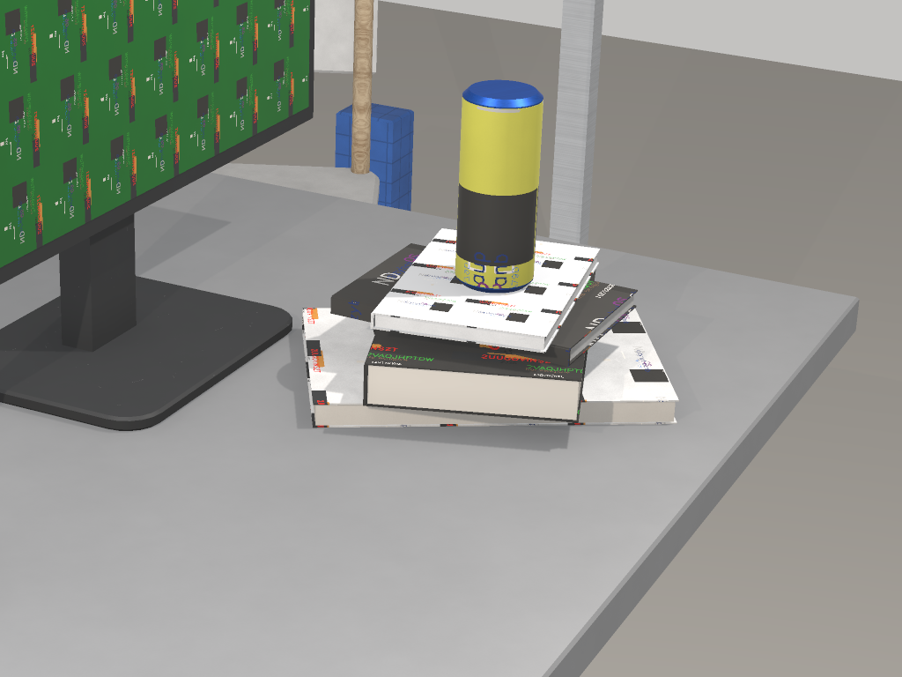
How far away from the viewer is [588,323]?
1465 mm

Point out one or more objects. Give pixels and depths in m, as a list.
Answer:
- book (484,314): 1.442 m

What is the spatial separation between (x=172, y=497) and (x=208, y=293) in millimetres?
308

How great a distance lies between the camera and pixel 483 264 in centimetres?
146.6

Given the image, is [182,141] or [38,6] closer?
[38,6]

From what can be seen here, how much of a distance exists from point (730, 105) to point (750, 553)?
90.22 inches

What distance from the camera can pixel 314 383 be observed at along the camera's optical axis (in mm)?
1461

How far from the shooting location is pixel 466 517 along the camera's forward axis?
1.332 m

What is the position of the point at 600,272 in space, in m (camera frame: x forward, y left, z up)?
(1.718, -0.116, 0.051)

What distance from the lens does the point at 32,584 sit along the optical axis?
4.058 ft

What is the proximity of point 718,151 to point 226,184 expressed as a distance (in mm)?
3246

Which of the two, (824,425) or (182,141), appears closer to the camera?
(182,141)

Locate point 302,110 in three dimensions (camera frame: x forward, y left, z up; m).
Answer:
(1.707, 0.114, 0.175)

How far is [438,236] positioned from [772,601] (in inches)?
65.63

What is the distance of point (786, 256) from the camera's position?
14.419 ft

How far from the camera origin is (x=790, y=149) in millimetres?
5043

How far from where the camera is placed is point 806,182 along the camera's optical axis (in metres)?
4.831

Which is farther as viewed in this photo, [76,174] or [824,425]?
[824,425]
